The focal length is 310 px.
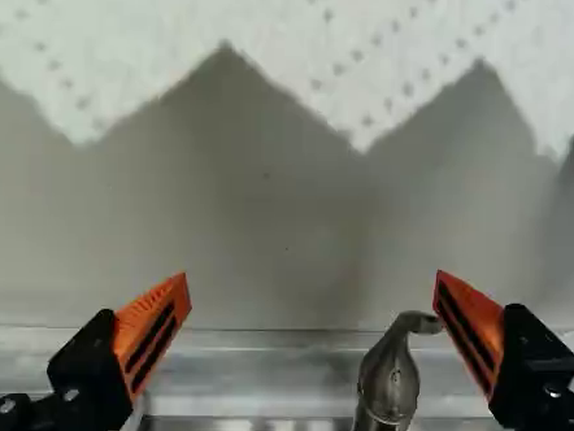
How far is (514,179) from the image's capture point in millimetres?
252

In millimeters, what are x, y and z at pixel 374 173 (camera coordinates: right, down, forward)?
(75, -36, 256)

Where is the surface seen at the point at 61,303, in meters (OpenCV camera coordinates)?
(-0.254, 0.099, 0.367)

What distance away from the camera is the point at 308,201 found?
275mm

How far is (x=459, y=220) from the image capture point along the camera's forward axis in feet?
0.910

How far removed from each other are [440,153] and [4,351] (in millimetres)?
519

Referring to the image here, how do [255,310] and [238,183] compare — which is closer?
[238,183]

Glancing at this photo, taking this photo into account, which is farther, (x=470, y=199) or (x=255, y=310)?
(x=255, y=310)

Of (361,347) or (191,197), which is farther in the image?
(361,347)

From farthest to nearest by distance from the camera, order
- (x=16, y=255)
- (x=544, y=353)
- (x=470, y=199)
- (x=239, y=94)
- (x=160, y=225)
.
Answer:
(x=16, y=255) → (x=160, y=225) → (x=470, y=199) → (x=239, y=94) → (x=544, y=353)

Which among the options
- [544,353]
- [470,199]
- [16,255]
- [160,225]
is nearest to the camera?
[544,353]

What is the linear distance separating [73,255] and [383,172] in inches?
12.37

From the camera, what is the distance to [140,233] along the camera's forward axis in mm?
305

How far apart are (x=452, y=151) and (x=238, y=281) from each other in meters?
0.241

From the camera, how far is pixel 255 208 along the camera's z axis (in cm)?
28.2

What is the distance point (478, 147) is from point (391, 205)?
0.276 feet

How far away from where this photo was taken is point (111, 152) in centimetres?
26.1

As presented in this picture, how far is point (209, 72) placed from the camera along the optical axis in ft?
0.723

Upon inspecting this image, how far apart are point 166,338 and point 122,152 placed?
0.550ft

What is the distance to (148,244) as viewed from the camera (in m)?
0.313

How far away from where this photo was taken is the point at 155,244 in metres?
0.312

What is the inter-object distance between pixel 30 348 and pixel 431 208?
0.471m

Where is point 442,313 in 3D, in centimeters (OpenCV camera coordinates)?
(8.5, 5.4, 16.5)
